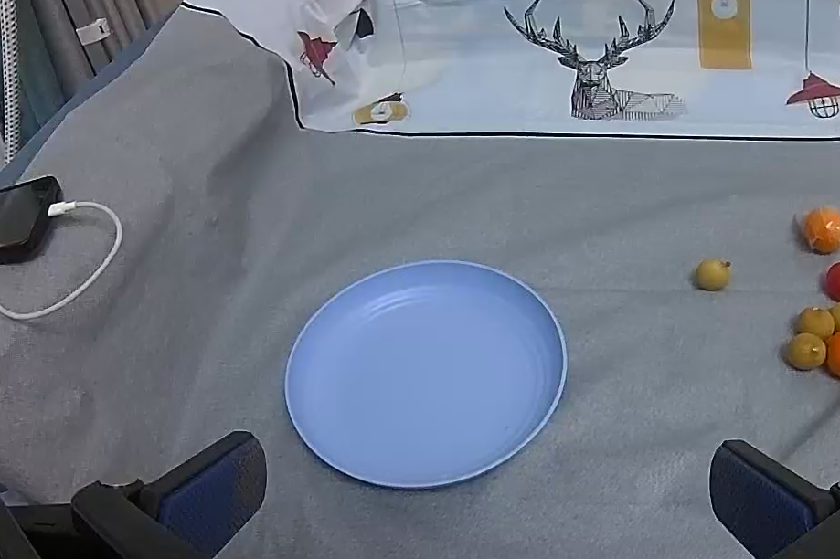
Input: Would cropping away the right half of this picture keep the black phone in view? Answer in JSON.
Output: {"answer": "yes"}
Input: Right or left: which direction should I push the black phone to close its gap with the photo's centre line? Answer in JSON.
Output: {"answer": "right"}
